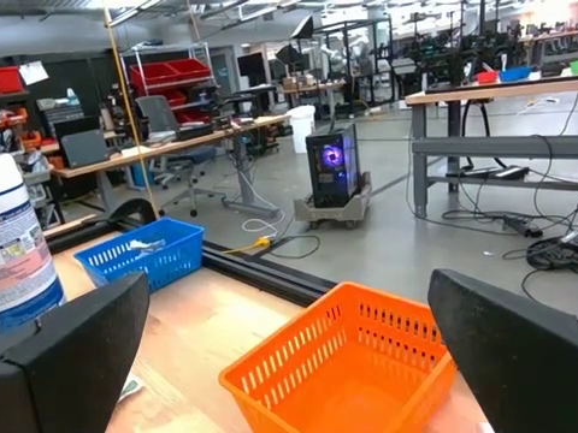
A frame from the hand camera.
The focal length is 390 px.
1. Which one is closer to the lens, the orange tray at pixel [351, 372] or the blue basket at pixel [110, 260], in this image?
That would be the orange tray.
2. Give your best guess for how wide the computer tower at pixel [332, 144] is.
0.328 m wide.
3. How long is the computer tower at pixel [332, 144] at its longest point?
It's about 0.481 m long.
